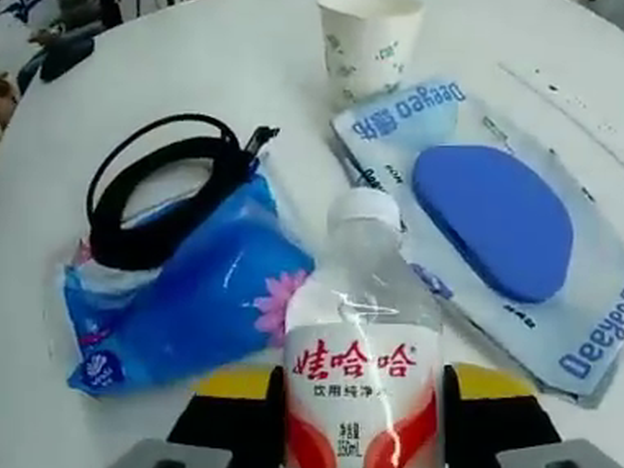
Query: What's the distance between the spot at (588, 316) and the spot at (231, 85)? Report lengths in millimeters. No need to be exact. Leave out the unit.
Result: 318
Query: What is the distance between the camera and the spot at (577, 316)? Report lengths in millimeters. No need to be exact. Leave out the unit.
Result: 131
Query: If I'm looking through this camera, how far away is the spot at (524, 81)? Report lengths in millimeters. No need to be exact. Leave out the unit.
Result: 278
Query: Which is nearer to the camera, would you say: the spot at (164, 261) or the spot at (231, 85)?
Result: spot at (164, 261)
Query: Let me know whether the spot at (477, 300) is farther from the camera than 60 mm. True or false?
Result: True.
Query: Is the spot at (326, 436) less than 40 mm out from the lens? True or false?
Result: False.
